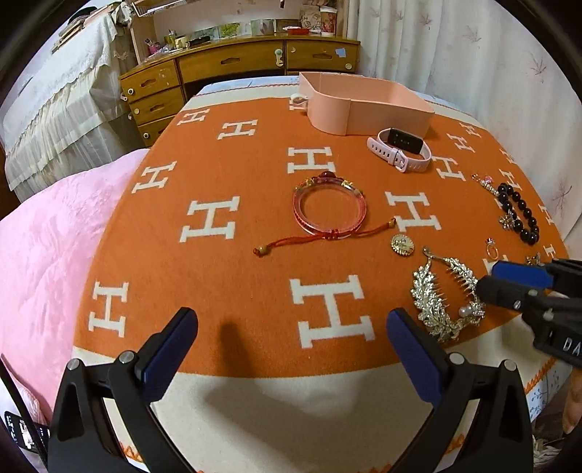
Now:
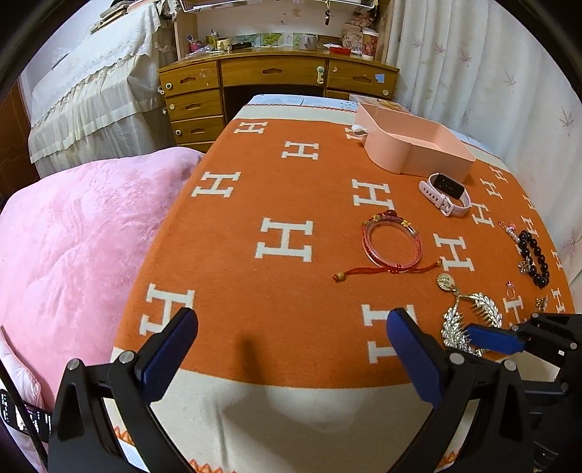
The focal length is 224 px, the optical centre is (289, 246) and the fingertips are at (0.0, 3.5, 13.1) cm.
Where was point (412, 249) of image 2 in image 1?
[354, 211]
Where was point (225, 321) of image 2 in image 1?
[152, 309]
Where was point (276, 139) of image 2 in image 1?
[215, 123]
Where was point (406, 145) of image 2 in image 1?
[346, 103]
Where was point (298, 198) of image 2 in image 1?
[228, 176]
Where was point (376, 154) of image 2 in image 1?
[317, 119]
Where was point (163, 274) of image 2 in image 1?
[105, 271]
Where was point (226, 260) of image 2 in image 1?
[153, 248]
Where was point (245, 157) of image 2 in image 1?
[183, 146]
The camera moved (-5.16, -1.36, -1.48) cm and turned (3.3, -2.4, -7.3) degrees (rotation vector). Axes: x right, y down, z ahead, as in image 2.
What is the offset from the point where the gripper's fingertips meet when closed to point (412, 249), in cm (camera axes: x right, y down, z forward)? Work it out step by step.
In image 1: (354, 211)
Lens distortion: too large to triangulate
Estimated depth: about 18.8 cm
Right of the camera: about 11.5 cm
Down from the camera: about 0.3 cm
From the fingertips = (right, down, depth) - fingertips = (11.5, 0.3, 18.8) - (0.0, 3.5, 13.1) = (11.5, -3.2, 5.7) cm
Between the fingers? no
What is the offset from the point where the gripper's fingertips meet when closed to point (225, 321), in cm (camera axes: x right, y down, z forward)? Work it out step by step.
In image 1: (152, 309)
Lens distortion: too large to triangulate
Estimated depth: about 15.0 cm
Right of the camera: about -4.6 cm
Down from the camera: about 5.4 cm
From the fingertips = (right, down, depth) - fingertips = (-4.6, 5.4, 15.0) - (0.0, 3.5, 13.1) = (-4.6, 1.9, 1.9) cm
Between the fingers? no
